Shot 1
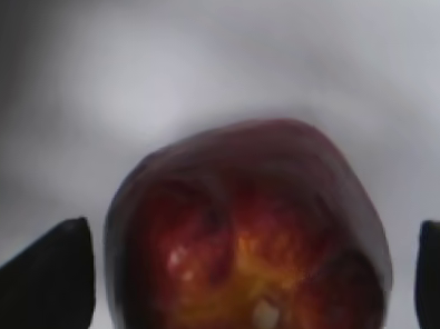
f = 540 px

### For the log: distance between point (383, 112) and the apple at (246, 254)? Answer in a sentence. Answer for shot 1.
A string stretched from point (383, 112) to the apple at (246, 254) would measure 85 mm.

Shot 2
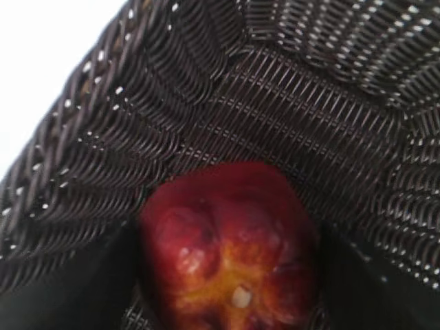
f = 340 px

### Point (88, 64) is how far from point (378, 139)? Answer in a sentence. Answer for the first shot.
From point (378, 139) to point (88, 64) it is 90 mm.

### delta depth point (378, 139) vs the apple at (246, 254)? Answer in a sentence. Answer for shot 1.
From the camera, point (378, 139) is more distant than the apple at (246, 254) by 66 mm.

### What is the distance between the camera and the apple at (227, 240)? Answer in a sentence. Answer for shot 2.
Along the camera's viewing axis, the apple at (227, 240) is 98 mm out.

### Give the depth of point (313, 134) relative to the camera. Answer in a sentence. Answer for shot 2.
The depth at point (313, 134) is 227 mm.

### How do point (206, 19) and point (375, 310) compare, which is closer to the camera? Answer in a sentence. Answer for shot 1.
Point (206, 19) and point (375, 310) differ in depth, and the closer of them is point (375, 310).

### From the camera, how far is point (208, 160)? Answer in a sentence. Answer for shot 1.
The range from the camera to point (208, 160) is 116 mm.

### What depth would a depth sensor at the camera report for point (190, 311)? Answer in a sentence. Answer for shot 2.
The distance from the camera to point (190, 311) is 99 mm.

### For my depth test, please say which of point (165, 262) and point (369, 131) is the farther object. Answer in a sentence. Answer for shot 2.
Seen from the camera, of point (165, 262) and point (369, 131) the further one is point (369, 131).

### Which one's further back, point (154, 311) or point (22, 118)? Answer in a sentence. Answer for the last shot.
Of point (154, 311) and point (22, 118), the one farther from the camera is point (22, 118).

